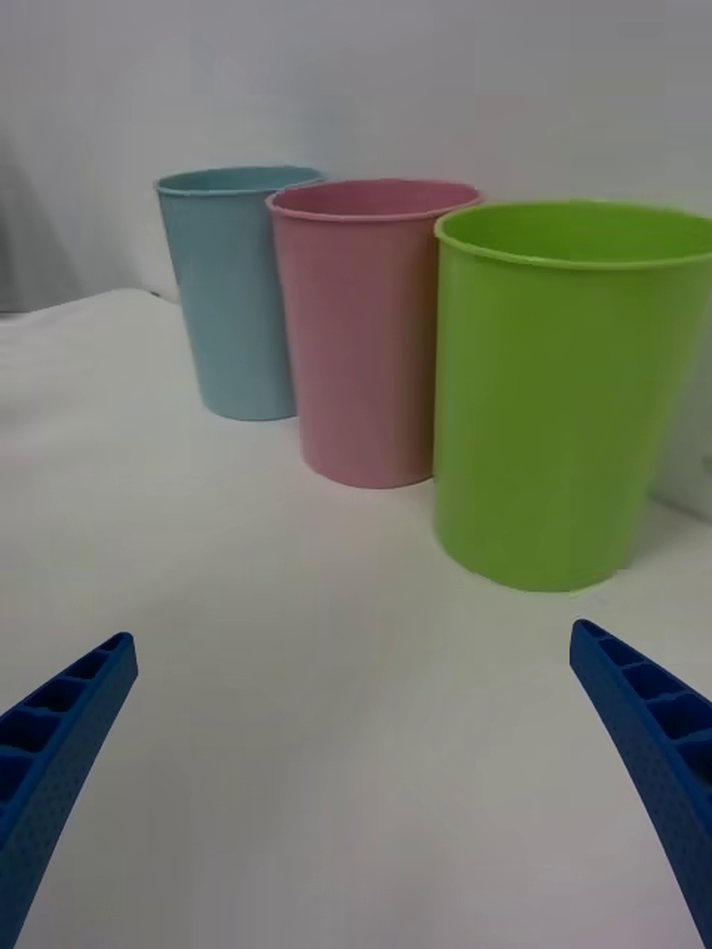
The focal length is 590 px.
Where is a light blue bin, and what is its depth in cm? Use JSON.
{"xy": [221, 245], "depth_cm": 49.7}
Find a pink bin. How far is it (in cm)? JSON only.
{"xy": [359, 285], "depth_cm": 40.1}
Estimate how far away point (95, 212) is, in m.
1.006
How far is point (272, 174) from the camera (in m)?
0.599
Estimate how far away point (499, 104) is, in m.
0.438
